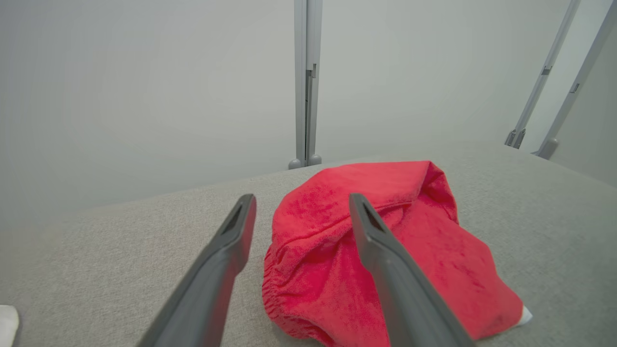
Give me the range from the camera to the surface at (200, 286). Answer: around 6cm
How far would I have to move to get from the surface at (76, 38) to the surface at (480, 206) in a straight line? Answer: around 74cm
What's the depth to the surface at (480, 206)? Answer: around 32cm
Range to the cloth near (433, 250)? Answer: around 19cm
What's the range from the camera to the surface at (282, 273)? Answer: around 15cm
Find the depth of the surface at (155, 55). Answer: around 47cm
